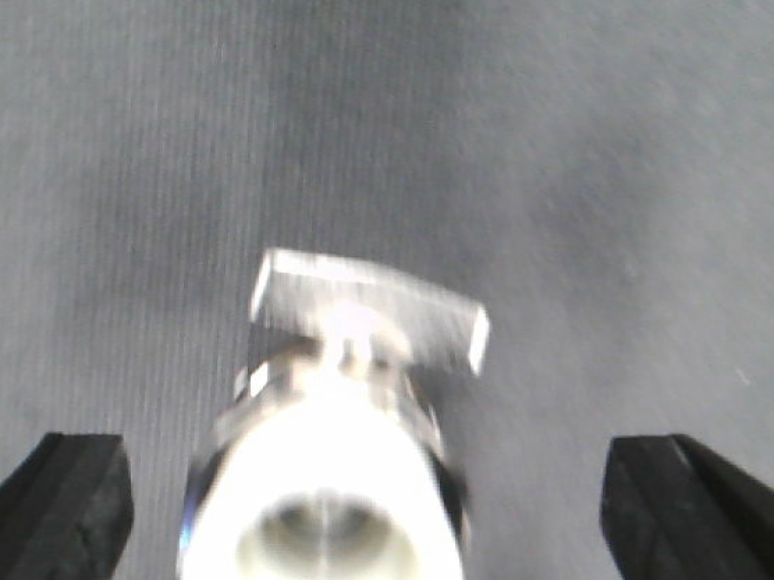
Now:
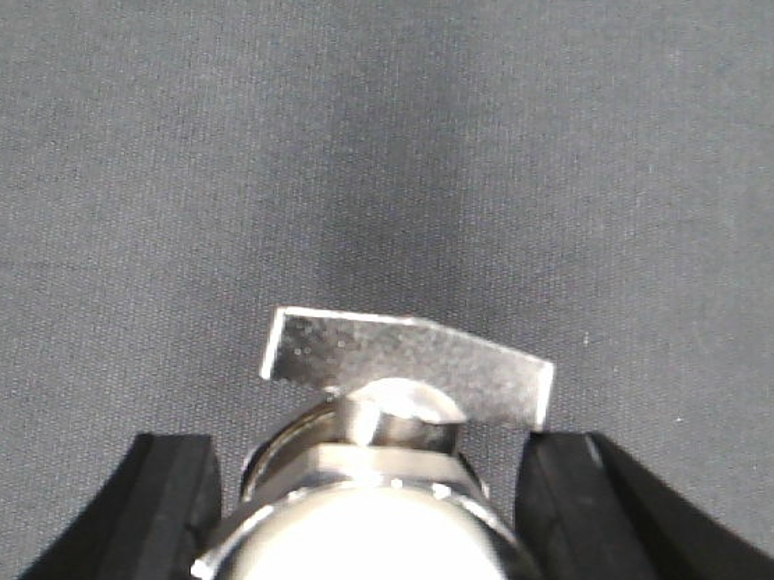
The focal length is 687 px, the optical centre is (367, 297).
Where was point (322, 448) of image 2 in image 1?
moved
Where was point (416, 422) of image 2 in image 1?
moved
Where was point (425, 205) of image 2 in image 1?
[403, 52]
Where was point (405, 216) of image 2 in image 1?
[372, 70]
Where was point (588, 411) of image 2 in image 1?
[621, 366]
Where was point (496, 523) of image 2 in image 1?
on the gripper
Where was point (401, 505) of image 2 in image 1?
moved
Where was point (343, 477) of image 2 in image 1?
moved
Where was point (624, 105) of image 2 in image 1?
out of view
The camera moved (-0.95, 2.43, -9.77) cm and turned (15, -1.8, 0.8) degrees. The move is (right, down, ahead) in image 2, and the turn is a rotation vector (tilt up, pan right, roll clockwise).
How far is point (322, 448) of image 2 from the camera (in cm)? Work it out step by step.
In image 1: it moved, so can't triangulate
Estimated depth ≈ 9.8 cm
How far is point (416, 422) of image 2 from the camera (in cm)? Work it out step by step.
In image 1: it moved, so can't triangulate
Estimated depth ≈ 10.0 cm
